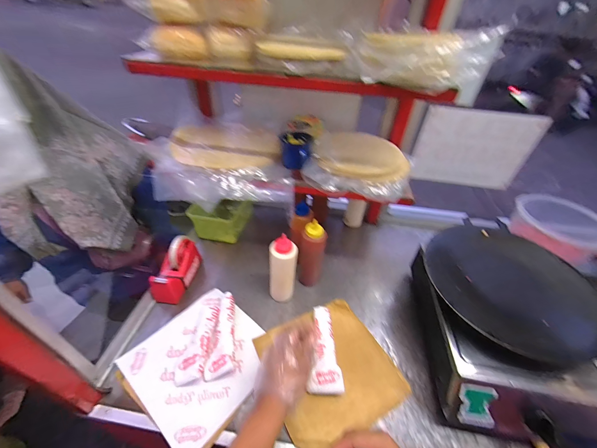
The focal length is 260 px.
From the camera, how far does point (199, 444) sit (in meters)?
0.442

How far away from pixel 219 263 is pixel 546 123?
97.4cm

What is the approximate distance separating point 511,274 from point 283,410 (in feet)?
1.872

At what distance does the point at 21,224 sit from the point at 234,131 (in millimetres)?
691

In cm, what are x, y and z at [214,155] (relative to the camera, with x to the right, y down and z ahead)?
(-20.1, -16.3, 60.7)

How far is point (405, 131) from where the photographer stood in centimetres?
71.7

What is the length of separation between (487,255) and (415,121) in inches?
15.26

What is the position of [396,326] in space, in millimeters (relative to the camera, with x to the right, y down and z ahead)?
(242, 253, 633)

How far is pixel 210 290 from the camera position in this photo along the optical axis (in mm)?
699

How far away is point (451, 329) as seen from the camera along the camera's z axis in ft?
1.657

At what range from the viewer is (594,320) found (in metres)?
0.510

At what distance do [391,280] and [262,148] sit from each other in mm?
520

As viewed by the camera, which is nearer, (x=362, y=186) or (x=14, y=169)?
(x=14, y=169)

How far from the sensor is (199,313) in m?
0.625

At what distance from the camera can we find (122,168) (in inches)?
33.99

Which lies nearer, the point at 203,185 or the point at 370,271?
the point at 203,185

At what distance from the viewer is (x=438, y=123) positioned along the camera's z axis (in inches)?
28.16

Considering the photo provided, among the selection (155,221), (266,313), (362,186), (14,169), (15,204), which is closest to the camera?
(14,169)

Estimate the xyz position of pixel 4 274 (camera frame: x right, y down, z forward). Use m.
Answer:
(-1.136, 0.195, 0.988)

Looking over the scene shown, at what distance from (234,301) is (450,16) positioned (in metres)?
0.836

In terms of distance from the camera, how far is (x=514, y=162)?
768 millimetres

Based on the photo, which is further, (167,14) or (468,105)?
(468,105)

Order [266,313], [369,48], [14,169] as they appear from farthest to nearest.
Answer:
[266,313], [369,48], [14,169]
